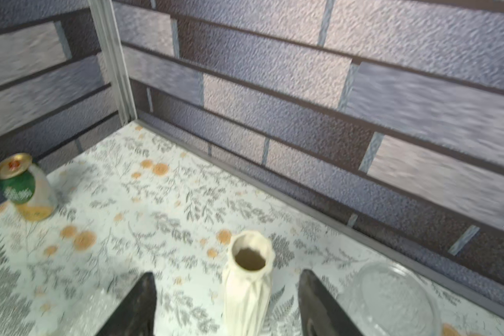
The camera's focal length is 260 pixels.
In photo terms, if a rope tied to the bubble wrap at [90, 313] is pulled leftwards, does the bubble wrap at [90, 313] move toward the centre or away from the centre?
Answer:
Away from the centre
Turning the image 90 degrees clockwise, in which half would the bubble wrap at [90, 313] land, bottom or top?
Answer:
Top
